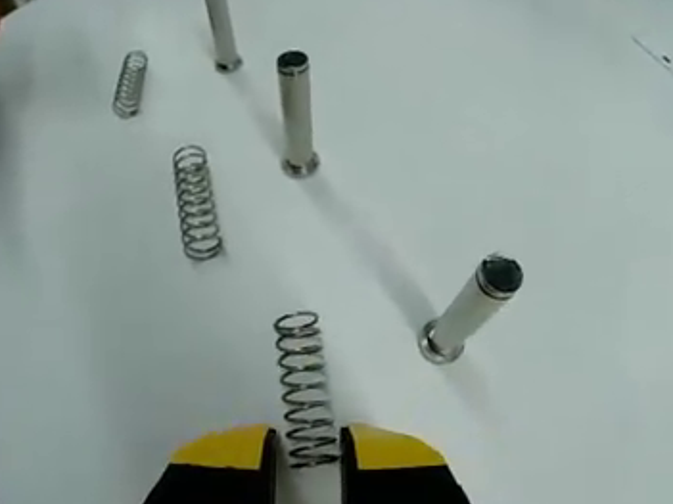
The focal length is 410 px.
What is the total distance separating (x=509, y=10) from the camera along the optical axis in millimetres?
280

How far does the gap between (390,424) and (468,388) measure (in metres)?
0.031

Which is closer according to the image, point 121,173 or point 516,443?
point 516,443

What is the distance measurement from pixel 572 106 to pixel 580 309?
14.2 centimetres

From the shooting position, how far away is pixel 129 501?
0.106 meters

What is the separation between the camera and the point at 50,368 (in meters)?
0.127

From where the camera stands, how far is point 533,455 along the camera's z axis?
0.391ft

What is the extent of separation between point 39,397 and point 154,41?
0.242 m

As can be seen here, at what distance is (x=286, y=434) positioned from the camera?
0.403 feet

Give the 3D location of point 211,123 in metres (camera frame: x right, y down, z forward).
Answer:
(-0.063, -0.066, 0.194)

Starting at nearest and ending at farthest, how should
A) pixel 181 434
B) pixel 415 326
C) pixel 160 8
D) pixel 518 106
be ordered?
pixel 181 434 < pixel 415 326 < pixel 518 106 < pixel 160 8

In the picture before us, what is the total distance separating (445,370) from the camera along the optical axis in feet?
0.443

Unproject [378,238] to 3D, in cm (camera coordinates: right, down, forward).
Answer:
(1.7, -0.5, 16.2)

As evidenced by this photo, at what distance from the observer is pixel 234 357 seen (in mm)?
135

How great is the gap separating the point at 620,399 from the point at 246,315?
6.09 inches

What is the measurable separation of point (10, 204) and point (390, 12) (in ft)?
0.917

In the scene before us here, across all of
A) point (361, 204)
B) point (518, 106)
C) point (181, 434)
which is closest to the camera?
point (181, 434)

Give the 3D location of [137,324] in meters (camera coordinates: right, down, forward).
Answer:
(-0.075, 0.028, 0.139)

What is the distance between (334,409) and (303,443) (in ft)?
0.051

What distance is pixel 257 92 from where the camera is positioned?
0.206 meters

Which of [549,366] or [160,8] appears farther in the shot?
[160,8]

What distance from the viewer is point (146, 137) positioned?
0.622 ft

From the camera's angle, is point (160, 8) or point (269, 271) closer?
point (269, 271)
